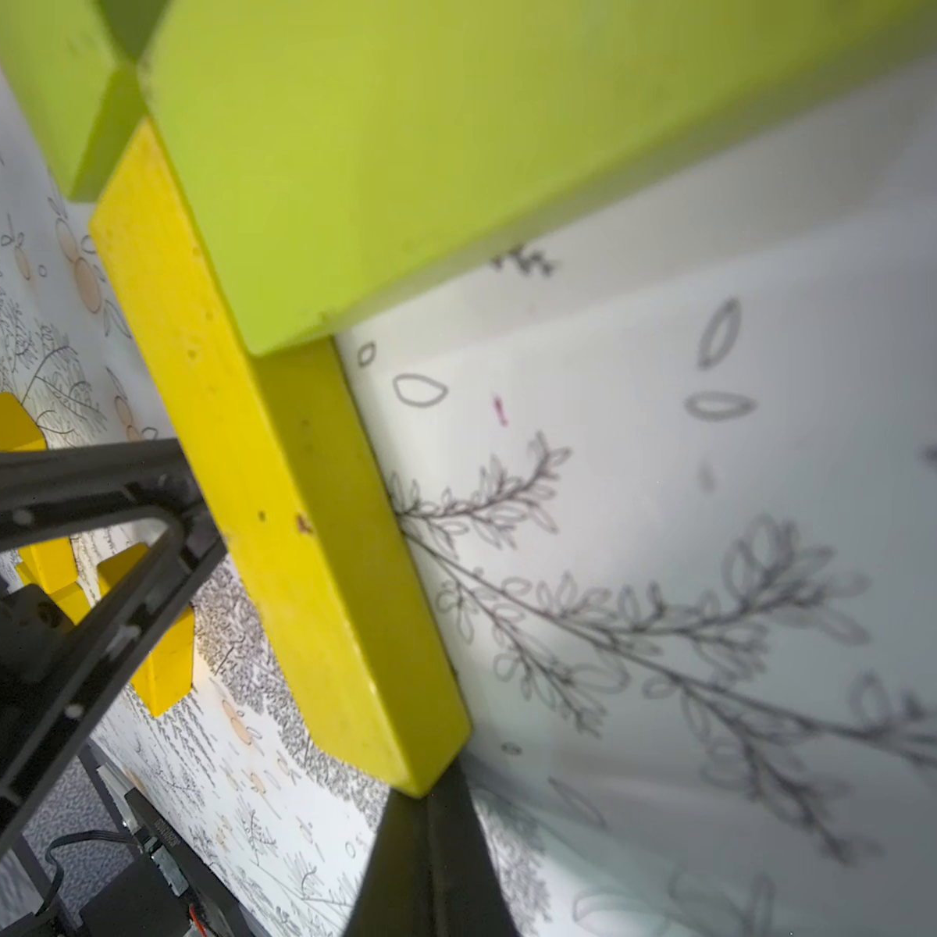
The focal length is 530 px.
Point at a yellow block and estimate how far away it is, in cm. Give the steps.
Location: (265, 418)
Opposite edges: (140, 126), (428, 790)
Apparent size = √((428 − 140)² + (790 − 126)²) = 724 px
Real size ≈ 8.8 cm
Distance = focal length × real size / apparent size = 530 × 8.8 / 724 = 6.4 cm
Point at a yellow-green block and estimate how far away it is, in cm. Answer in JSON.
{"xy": [384, 141], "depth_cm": 3.9}
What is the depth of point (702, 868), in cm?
6.5
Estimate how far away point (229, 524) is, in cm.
8.2
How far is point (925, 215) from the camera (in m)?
0.033
